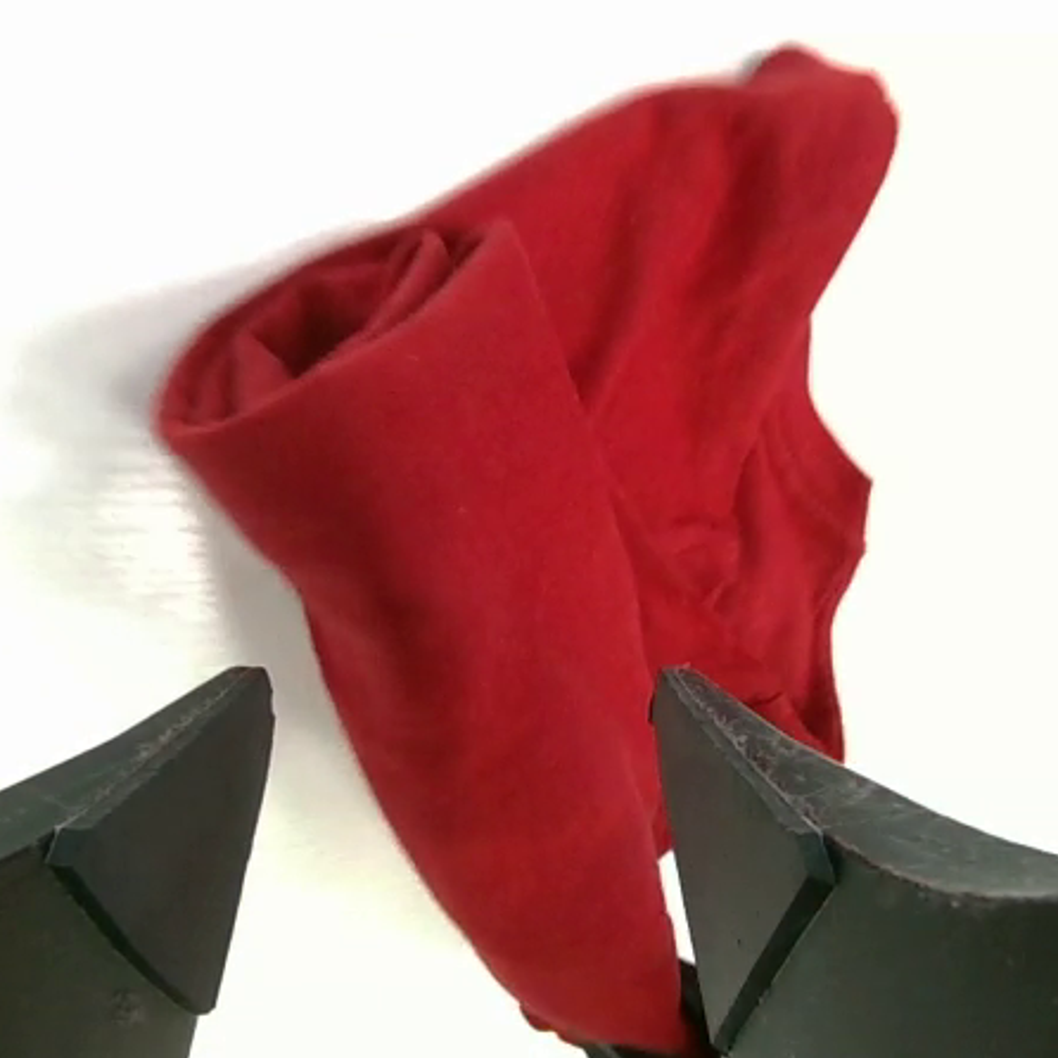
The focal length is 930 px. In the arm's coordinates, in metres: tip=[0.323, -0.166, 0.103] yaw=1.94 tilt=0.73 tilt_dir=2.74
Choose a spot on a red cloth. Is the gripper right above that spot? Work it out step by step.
Red cloth: pixel (525, 449)
Going straight down, the gripper lands at: (346, 591)
Offset right in the picture ≈ 0.045 m
Offset up in the picture ≈ 0.022 m
Picture right, in the arm's axes = (cos(yaw), sin(yaw)) = (cos(1.94), sin(1.94)) = (-0.361, 0.933)
Picture up, in the arm's axes = (-sin(yaw), cos(yaw)) = (-0.933, -0.361)
Move = offset right × picture right + offset up × picture up = 0.045 × (-0.361, 0.933) + 0.022 × (-0.933, -0.361) = (-0.037, 0.034) m
Target = tip + move = (0.323, -0.166) + (-0.037, 0.034) = (0.286, -0.132) m
Distance to move = √((-0.037)² + 0.034²) = 0.050 m
Lined up (within 0.02 m)? 0.050 ≥ 0.02, so no
